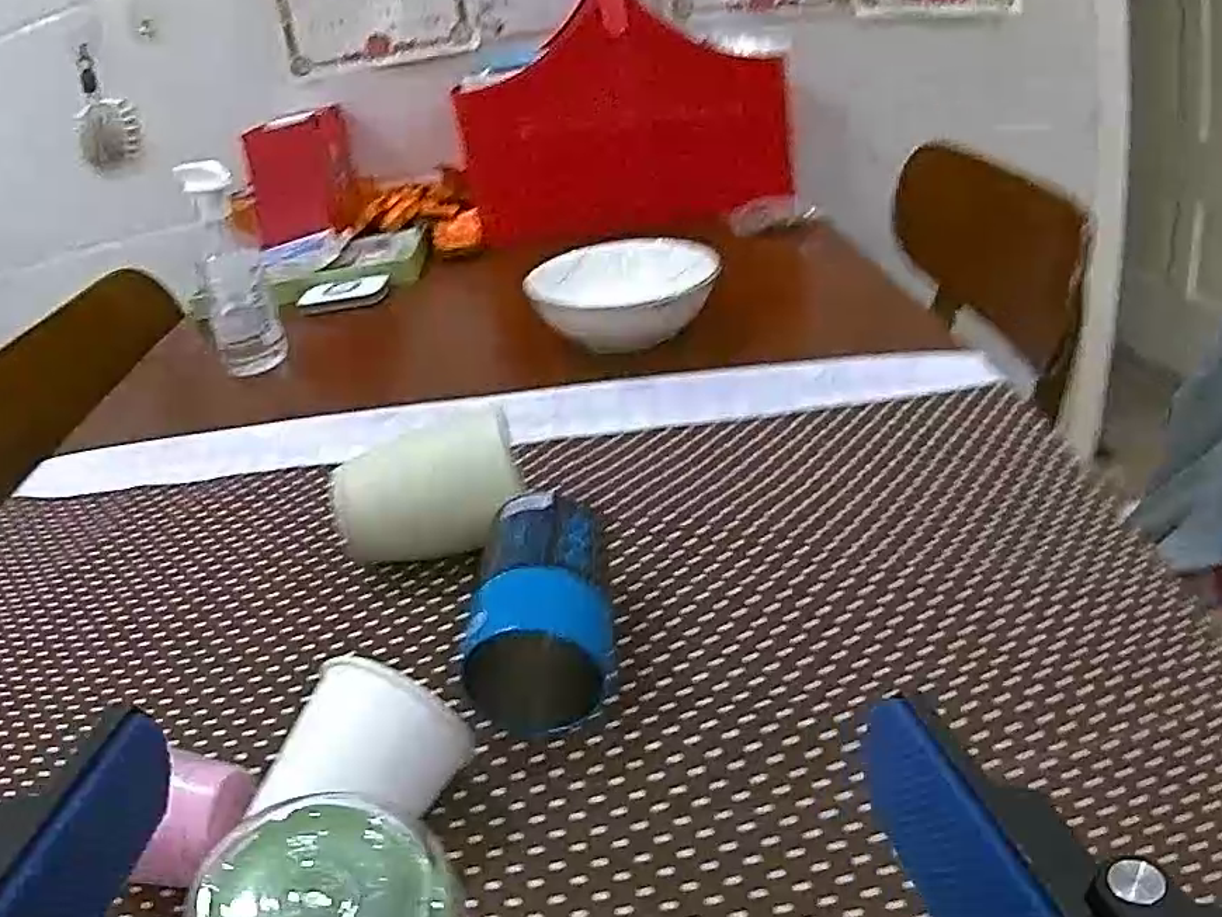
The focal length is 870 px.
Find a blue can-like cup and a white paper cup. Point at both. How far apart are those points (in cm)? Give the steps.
Blue can-like cup: pixel (538, 636), depth ≈ 35.9 cm
White paper cup: pixel (374, 737), depth ≈ 32.3 cm
Offset in the image plane ≈ 7.3 cm
Depth offset = 35.9 - 32.3 = 3.6 cm
Total distance = √(offset in the image plane² + depth offset²) = √(7.3² + 3.6²) = 8.1 cm
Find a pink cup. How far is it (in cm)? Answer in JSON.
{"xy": [211, 795], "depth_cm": 31.4}
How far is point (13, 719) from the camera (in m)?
0.439
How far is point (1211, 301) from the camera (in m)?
1.652
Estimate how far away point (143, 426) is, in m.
0.772
